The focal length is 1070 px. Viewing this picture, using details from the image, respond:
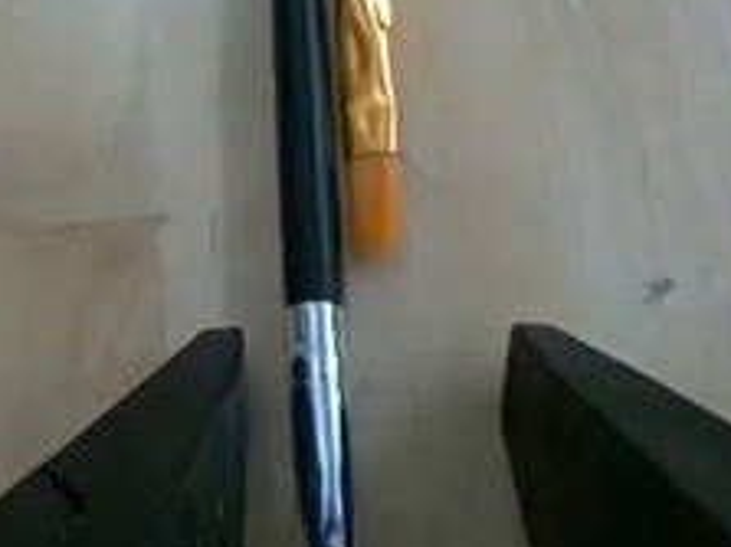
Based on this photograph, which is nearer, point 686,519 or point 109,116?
point 686,519

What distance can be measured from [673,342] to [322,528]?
0.04 meters

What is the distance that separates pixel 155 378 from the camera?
0.09 meters

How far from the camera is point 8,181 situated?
0.395 ft

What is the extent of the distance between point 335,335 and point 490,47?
0.137 ft

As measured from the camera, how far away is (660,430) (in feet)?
0.27

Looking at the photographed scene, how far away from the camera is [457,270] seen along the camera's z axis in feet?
0.40

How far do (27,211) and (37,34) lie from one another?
22mm

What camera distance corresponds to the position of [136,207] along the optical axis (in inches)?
4.75

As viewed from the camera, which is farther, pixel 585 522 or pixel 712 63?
pixel 712 63

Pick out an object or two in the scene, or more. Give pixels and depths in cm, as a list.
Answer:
- black brush [299, 50]: 12.0 cm

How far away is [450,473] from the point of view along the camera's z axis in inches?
4.43

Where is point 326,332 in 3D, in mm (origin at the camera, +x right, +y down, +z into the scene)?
(-4, 6, 111)

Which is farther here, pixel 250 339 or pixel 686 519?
pixel 250 339

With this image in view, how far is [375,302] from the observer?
11.9 cm

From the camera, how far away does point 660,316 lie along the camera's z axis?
121 millimetres

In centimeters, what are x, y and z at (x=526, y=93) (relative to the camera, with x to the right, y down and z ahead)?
(1.9, -2.1, 12.7)

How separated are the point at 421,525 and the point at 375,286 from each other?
2.6 centimetres
